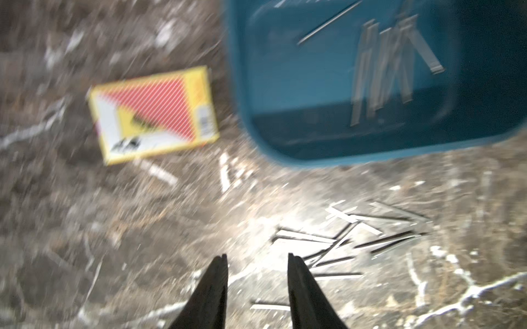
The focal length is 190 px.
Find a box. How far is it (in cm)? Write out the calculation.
Location: (152, 114)
Edges: (95, 126), (212, 103)
Size in pixels = sqrt((212 - 95)^2 + (126 - 103)^2) = 119 px
True size: about 11.1 cm
Depth = focal length * true size / size in pixels = 190 * 11.1 / 119 = 17.7 cm
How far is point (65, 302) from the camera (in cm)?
20.8
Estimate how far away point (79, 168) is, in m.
0.195
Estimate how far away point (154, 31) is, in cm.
18.6
